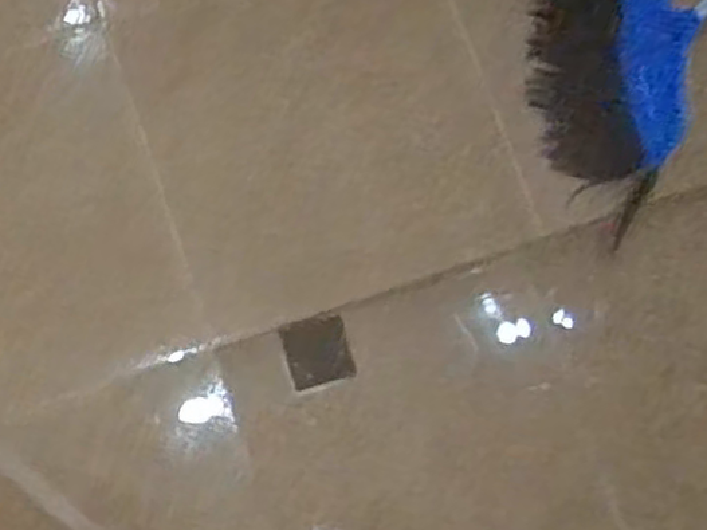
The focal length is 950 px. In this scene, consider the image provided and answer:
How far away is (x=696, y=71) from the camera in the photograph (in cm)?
162.7

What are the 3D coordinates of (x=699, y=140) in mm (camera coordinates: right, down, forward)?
(521, -189, 1595)

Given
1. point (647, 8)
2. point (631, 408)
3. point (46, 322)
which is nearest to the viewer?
point (46, 322)

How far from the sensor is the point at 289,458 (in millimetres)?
1377

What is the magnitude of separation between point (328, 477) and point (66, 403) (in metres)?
0.394

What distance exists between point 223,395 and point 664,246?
76.9cm

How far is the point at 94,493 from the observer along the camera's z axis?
4.035 feet

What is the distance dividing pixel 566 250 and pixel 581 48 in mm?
286

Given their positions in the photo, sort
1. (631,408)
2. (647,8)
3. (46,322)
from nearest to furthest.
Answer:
(46,322) < (647,8) < (631,408)

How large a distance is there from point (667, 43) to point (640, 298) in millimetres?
450

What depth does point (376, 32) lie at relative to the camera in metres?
1.452

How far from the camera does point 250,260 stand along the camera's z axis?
53.94 inches

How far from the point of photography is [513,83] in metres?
1.426

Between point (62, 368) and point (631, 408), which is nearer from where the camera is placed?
point (62, 368)

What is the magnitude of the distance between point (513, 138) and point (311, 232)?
0.311 metres

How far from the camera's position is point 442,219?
4.545ft

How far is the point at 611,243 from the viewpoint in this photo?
1.450 metres

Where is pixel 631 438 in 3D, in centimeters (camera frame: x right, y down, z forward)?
(40.6, 26.2, 149.9)

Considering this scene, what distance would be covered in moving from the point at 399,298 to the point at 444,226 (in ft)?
0.393

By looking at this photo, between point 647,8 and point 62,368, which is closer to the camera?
point 62,368

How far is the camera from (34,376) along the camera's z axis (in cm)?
122.1

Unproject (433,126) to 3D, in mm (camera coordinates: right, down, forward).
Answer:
(106, -194, 1394)
